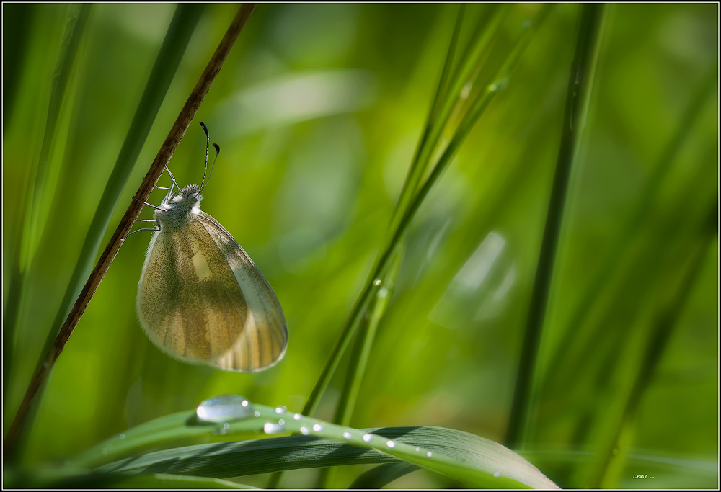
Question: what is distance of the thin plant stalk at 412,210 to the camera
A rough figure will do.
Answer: 2 in

